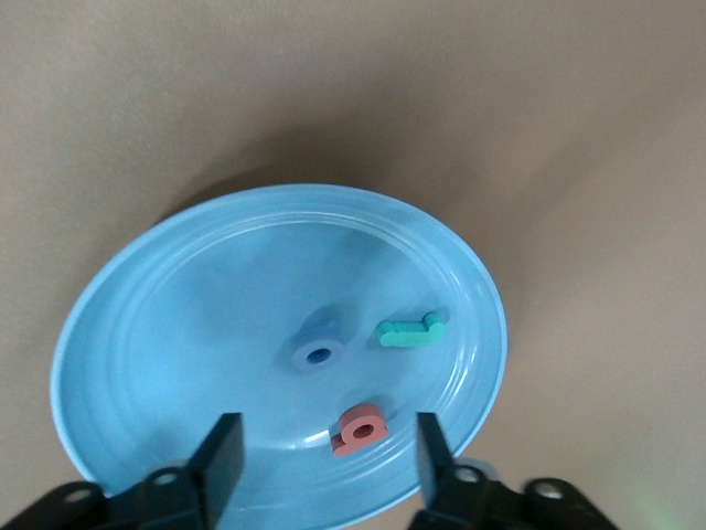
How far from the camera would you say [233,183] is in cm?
16.8

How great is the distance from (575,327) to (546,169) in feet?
0.327

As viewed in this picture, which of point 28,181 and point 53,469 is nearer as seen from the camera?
point 28,181

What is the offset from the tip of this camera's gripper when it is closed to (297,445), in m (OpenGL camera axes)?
(-0.021, -0.031, -0.061)

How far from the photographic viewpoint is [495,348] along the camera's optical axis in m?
0.208

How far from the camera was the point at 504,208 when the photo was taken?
20.0 centimetres

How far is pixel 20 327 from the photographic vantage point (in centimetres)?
17.2

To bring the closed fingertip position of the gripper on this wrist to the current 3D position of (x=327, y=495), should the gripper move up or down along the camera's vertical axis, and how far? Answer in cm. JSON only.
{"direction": "down", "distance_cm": 6.3}

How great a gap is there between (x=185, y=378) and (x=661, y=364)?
11.33 inches

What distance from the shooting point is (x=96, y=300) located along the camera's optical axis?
157mm

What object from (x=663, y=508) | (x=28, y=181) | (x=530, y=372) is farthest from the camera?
(x=663, y=508)

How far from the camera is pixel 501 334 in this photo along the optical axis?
0.200 meters

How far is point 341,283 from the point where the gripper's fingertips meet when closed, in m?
0.062

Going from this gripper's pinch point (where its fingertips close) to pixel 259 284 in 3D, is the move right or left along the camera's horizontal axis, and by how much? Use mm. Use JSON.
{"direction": "left", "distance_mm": 31}

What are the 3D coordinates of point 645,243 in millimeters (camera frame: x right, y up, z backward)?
(157, 14, -229)

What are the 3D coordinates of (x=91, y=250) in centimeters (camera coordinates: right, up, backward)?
(-10.4, 0.8, -16.6)

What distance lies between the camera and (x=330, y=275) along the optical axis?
18.8cm

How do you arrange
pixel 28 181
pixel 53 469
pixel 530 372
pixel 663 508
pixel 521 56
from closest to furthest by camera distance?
pixel 28 181, pixel 521 56, pixel 53 469, pixel 530 372, pixel 663 508

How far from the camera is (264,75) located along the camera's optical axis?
154 mm

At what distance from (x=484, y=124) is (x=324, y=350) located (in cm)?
12.6

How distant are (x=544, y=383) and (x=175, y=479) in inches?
8.59

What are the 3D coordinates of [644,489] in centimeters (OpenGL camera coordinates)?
(22.9, -17.4, -33.6)

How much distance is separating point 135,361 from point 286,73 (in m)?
0.133

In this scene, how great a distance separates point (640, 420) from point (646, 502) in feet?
0.350

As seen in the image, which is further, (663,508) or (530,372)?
(663,508)

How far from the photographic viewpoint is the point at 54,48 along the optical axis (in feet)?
0.450

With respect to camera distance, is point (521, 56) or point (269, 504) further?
point (269, 504)
